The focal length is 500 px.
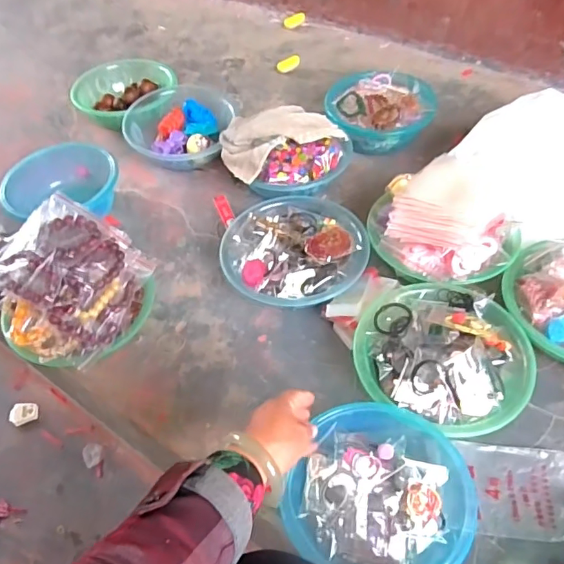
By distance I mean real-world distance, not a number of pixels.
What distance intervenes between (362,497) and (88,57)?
1.38 m

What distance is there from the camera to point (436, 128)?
1177 millimetres

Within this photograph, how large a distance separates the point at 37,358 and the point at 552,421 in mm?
744

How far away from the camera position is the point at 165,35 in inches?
59.40

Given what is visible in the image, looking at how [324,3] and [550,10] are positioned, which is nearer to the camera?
[550,10]

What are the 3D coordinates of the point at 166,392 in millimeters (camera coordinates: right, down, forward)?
(-178, 172, 743)

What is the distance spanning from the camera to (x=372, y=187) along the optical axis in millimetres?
1072

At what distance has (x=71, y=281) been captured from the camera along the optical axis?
0.68m

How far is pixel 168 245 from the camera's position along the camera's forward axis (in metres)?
0.94

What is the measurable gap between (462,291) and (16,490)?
81.7 centimetres

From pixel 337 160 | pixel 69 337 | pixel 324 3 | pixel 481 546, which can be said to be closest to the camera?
pixel 481 546

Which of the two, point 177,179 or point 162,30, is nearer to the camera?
point 177,179

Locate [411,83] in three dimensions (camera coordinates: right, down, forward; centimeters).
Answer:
(27.1, -41.1, 112.8)

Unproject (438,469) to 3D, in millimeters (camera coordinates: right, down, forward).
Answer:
(195, 235, 605)

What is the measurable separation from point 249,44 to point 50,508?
1.26m

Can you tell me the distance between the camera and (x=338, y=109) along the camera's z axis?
1.09m

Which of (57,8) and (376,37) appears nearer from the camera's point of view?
(376,37)

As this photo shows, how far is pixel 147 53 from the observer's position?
1415mm

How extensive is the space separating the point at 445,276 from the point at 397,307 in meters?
0.10

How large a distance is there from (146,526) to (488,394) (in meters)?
0.49

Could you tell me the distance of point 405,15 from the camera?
136.7cm

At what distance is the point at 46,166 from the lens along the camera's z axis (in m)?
1.01

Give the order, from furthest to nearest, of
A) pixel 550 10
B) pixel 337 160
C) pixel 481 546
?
pixel 550 10
pixel 337 160
pixel 481 546
